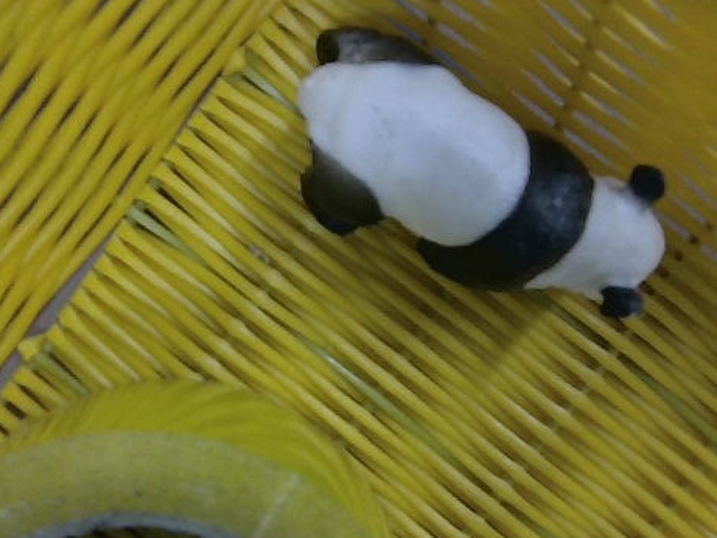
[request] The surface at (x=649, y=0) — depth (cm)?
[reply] 13.0
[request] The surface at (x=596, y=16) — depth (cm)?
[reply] 14.0
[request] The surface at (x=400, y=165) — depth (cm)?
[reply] 13.4
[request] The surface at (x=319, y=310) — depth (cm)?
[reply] 17.4
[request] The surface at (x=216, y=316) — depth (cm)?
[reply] 17.2
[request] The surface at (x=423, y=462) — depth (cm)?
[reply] 17.7
